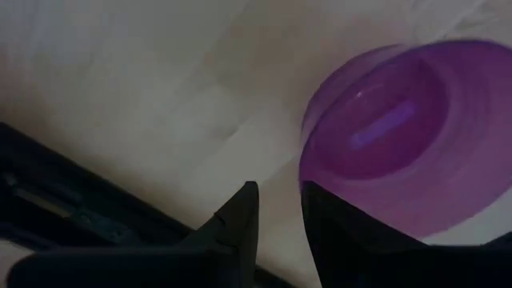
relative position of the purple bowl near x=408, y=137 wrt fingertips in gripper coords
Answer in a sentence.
The move that takes the tool tip to the purple bowl, in its own frame, is 88 millimetres to the right, 4 millimetres up and 64 millimetres forward.
